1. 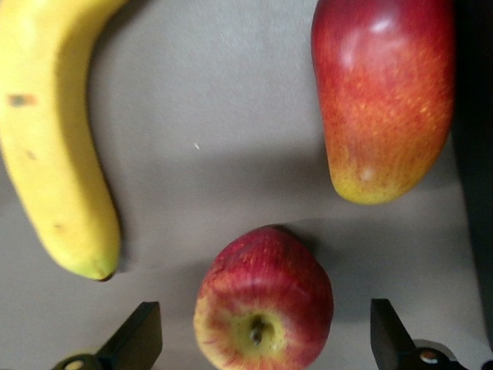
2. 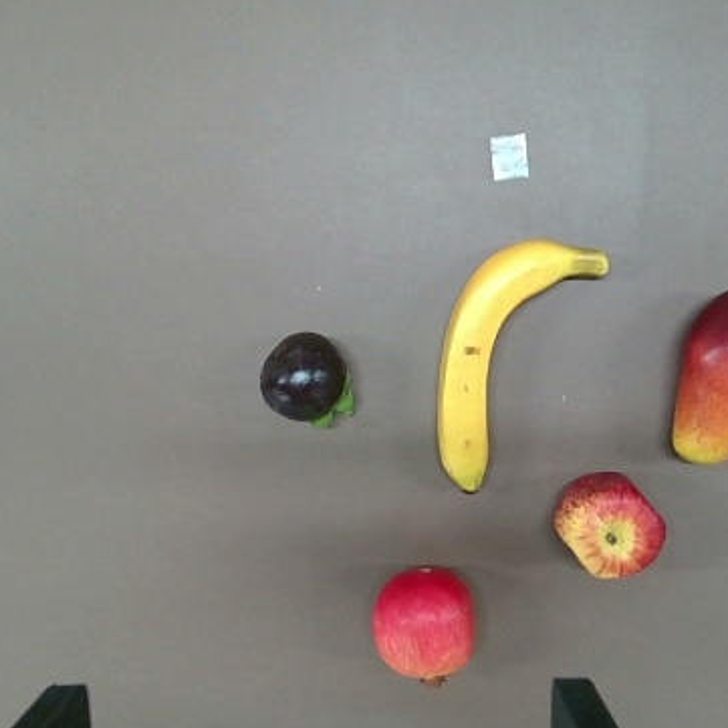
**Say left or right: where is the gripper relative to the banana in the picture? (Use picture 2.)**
left

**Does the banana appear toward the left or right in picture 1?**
left

